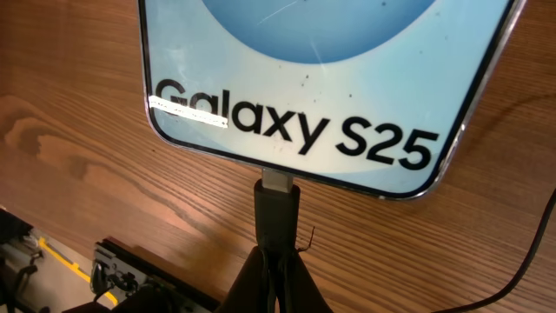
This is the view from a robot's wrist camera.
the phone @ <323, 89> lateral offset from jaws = 0.010 m right
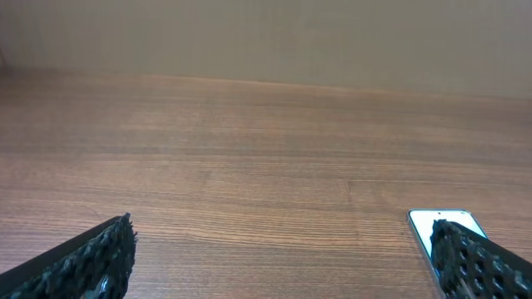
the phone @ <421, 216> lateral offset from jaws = 0.137 m right
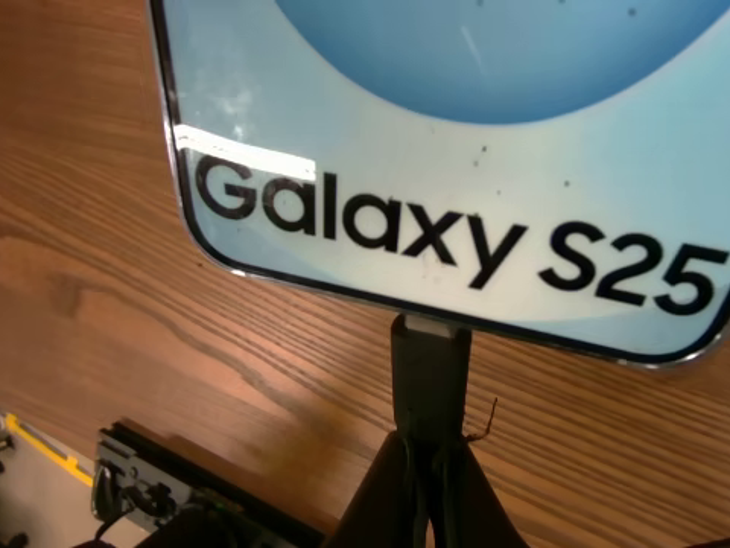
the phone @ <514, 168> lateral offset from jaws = 0.010 m right
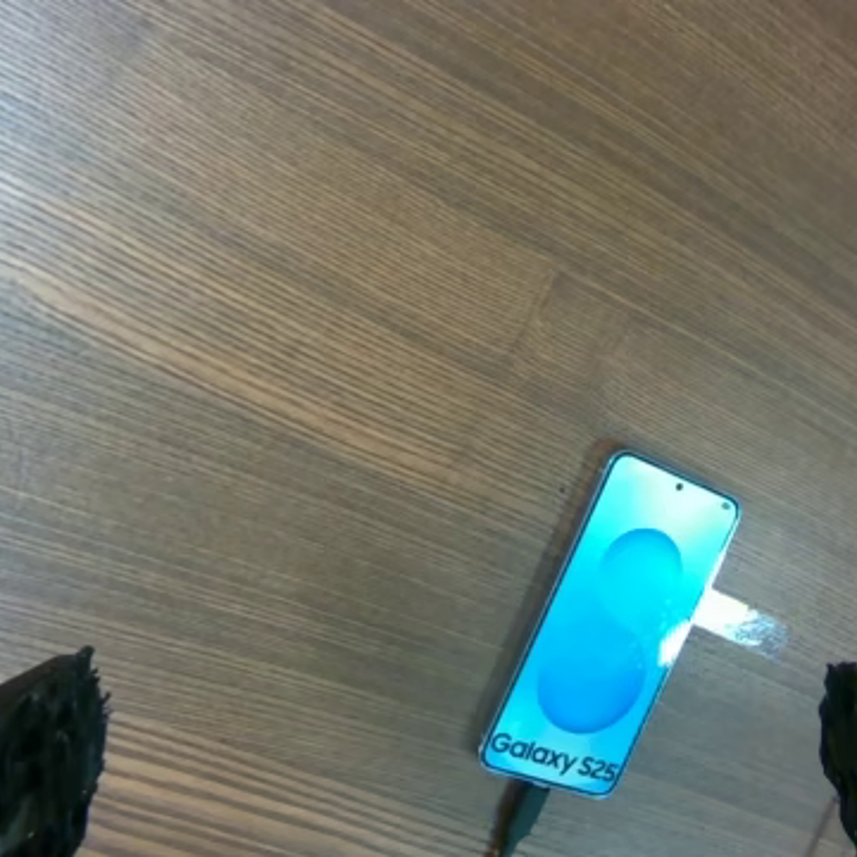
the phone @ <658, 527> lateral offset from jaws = 0.077 m right
